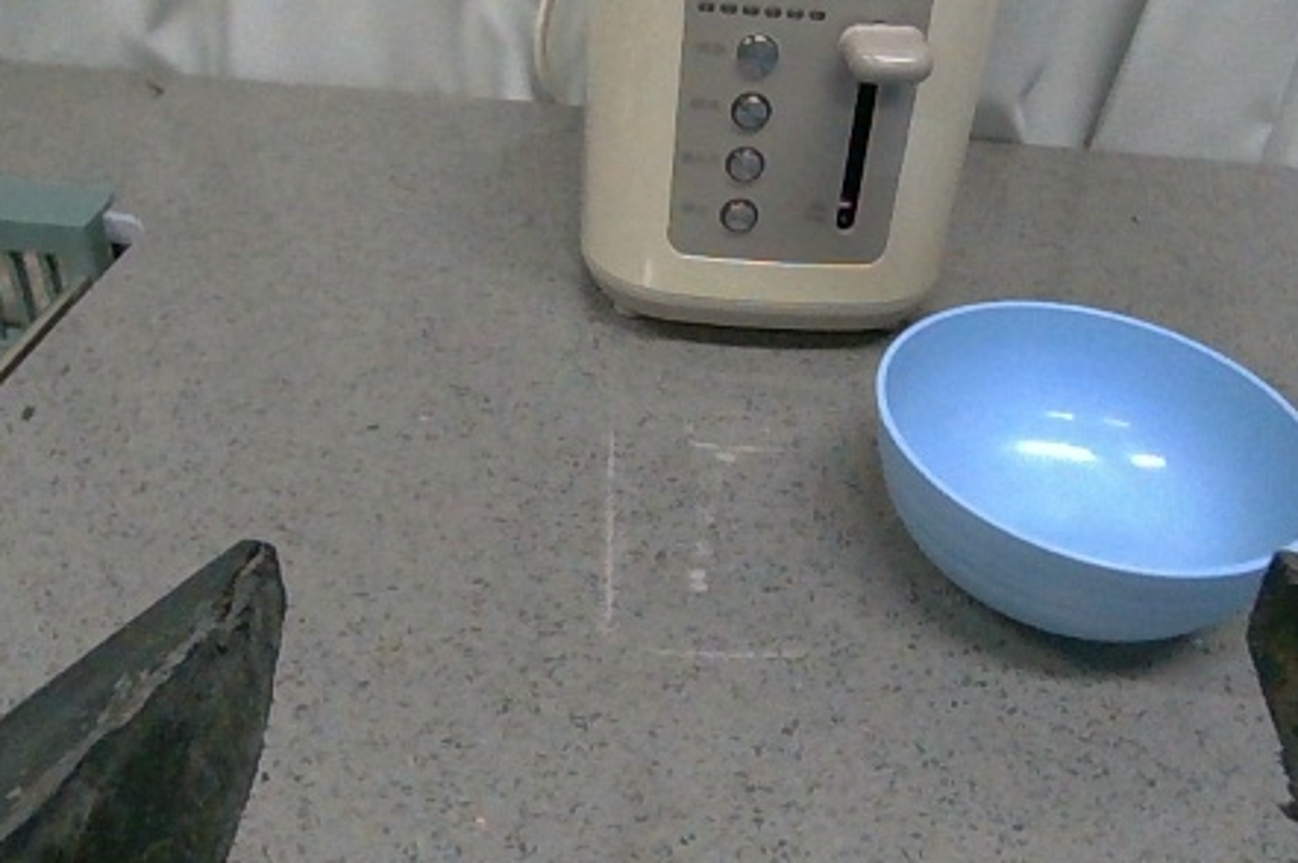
Prompt: From where this photo was taken, how far away is the blue bowl seen at (1108, 482) in millimetres?
Response: Roughly 417 millimetres

Prompt: Tell me the width of the blue bowl seen at (1108, 482) in the real world. Report lengths in millimetres.
Response: Roughly 129 millimetres

